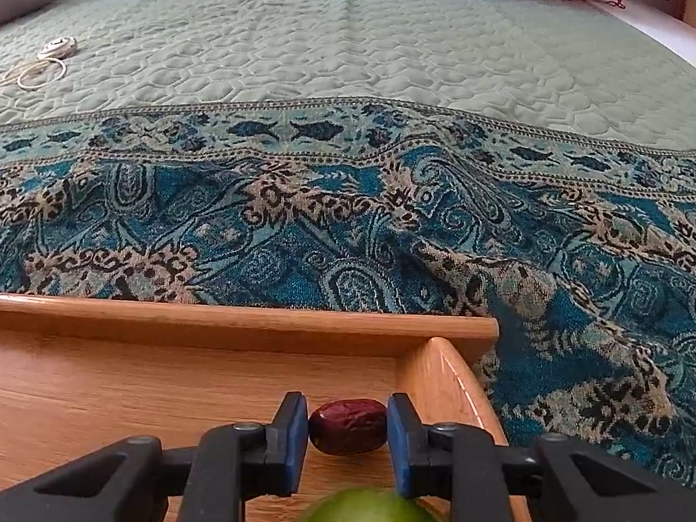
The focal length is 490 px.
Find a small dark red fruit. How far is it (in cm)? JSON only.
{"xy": [344, 428], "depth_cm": 13.4}
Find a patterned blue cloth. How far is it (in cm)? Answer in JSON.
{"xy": [682, 307], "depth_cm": 24.0}
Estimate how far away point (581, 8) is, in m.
0.851
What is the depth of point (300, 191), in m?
0.281
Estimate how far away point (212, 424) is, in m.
0.183
